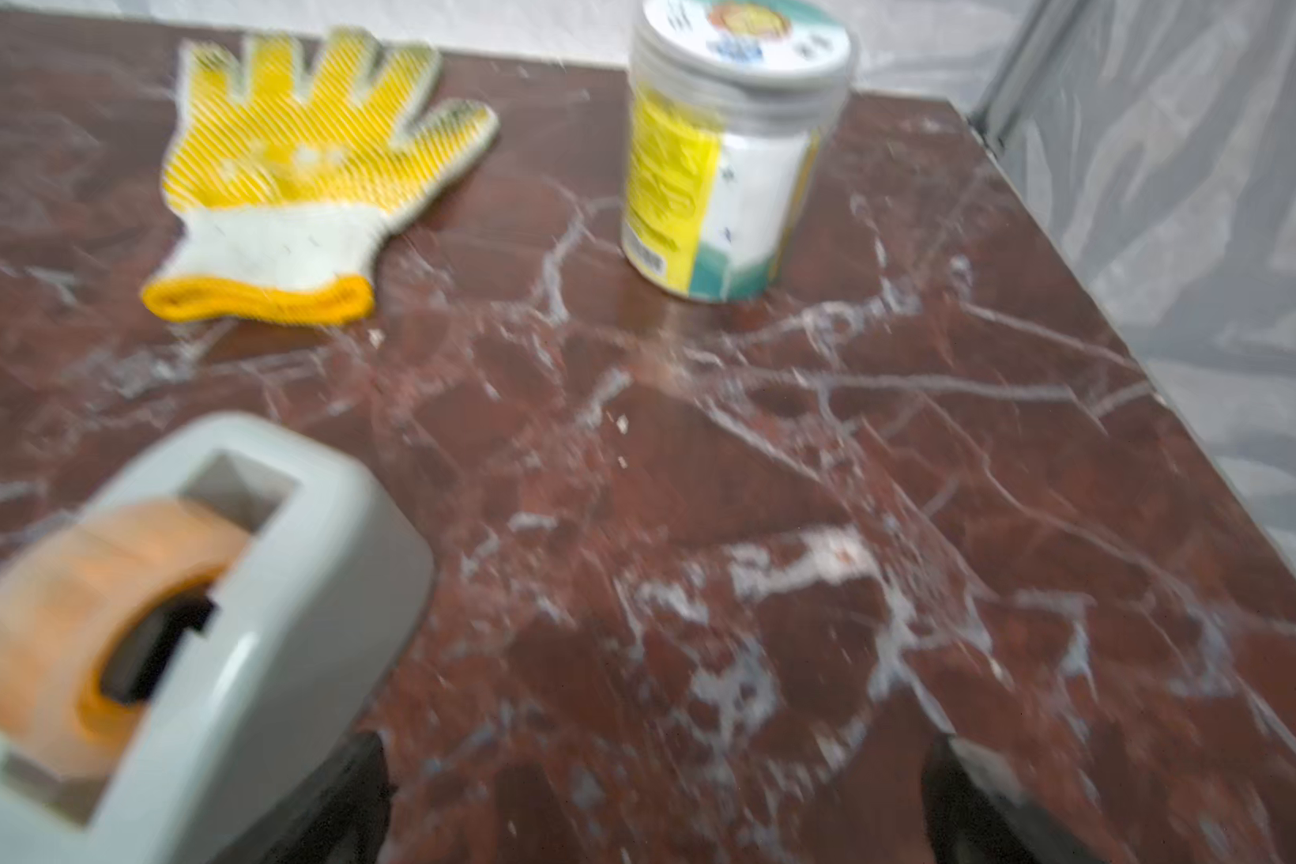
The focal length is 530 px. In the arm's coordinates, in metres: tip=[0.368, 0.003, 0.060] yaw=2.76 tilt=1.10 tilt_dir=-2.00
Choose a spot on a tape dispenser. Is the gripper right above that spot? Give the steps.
Tape dispenser: pixel (181, 630)
Spot straight below the gripper: (631, 792)
Gap right in the picture ≈ -0.090 m
Gap up in the picture ≈ 0.018 m
Picture right, in the arm's axes = (cos(yaw), sin(yaw)) = (cos(2.76), sin(2.76)) = (-0.928, 0.372)
Picture up, in the arm's axes = (-sin(yaw), cos(yaw)) = (-0.372, -0.928)
Move = gap right * picture right + gap up * picture up = -0.090 * (-0.928, 0.372) + 0.018 * (-0.372, -0.928) = (0.077, -0.050) m
Goal = tip + move = (0.368, 0.003) + (0.077, -0.050) = (0.445, -0.047) m
Distance to move = sqrt(0.077^2 + (-0.050)^2) = 0.092 m
Lined up (within 0.02 m)? 0.092 >= 0.02, so no
